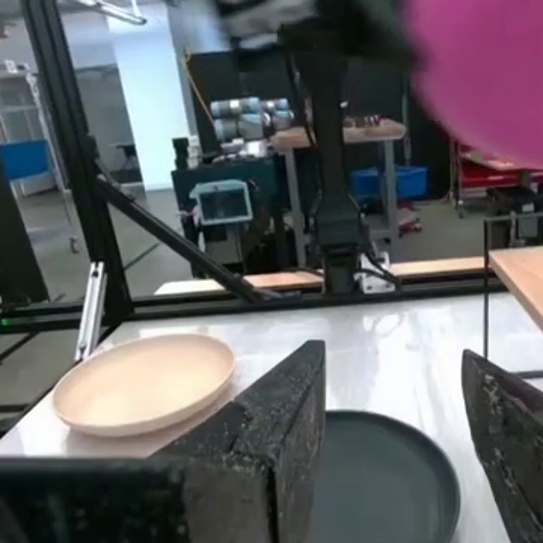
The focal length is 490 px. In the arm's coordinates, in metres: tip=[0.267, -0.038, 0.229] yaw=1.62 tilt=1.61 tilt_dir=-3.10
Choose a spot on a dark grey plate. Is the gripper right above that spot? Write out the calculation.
Dark grey plate: at (386, 483)
Spot straight below the gripper: below the image
Error right in the image ≈ 0.002 m
Error up in the image ≈ 0.209 m
Image right, in the arm's axes = (cos(yaw), sin(yaw)) = (cos(1.62), sin(1.62)) = (-0.049, 0.999)
Image up, in the arm's axes = (-sin(yaw), cos(yaw)) = (-0.999, -0.049)
Move = error right × image right + error up × image up = 0.002 × (-0.049, 0.999) + 0.209 × (-0.999, -0.049) = (-0.209, -0.008) m
Target = tip + move = (0.267, -0.038) + (-0.209, -0.008) = (0.058, -0.046) m
Distance to move = √((-0.209)² + (-0.008)²) = 0.209 m
Lined up (within 0.02 m)? 0.209 ≥ 0.02, so no
